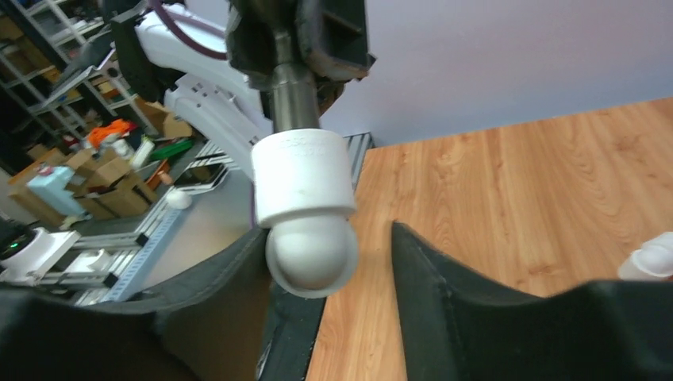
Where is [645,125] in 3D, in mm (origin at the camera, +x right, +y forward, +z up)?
(479, 517, 96)

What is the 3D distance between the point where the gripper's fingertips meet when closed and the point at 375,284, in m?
0.367

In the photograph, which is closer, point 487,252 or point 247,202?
point 487,252

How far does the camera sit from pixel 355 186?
0.672 m

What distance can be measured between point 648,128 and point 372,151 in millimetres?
455

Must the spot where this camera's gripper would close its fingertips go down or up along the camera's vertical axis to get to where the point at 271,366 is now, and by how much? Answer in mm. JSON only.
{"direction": "down", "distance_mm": 217}

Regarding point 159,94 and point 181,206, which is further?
point 181,206

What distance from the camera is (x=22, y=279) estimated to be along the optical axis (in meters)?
0.798

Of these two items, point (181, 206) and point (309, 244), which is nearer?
point (309, 244)

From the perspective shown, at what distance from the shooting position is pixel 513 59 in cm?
61.1

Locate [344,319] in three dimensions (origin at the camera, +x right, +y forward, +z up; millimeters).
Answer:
(15, 466, -179)

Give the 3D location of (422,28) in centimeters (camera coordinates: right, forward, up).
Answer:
(16.3, 61.6, 29.0)

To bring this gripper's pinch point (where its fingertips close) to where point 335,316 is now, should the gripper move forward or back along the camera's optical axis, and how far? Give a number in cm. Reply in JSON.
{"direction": "forward", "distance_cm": 32.6}

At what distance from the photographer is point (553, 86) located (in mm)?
621

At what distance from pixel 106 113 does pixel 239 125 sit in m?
3.602

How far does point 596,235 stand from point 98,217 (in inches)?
134.19

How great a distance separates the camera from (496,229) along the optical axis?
481 millimetres

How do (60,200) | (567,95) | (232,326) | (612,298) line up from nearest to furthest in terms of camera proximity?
(612,298)
(232,326)
(567,95)
(60,200)

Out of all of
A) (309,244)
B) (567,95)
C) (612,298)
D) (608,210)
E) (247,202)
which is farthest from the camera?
(247,202)

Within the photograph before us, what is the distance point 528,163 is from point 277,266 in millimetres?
550

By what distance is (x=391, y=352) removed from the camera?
409mm

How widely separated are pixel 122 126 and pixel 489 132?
3545mm

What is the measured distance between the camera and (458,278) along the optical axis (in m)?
0.083

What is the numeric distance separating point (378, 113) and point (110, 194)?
2691 millimetres

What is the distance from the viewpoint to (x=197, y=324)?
0.225 feet

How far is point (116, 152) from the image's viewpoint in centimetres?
289.0

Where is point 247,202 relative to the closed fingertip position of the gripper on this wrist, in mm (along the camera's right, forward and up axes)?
(-189, 626, -13)
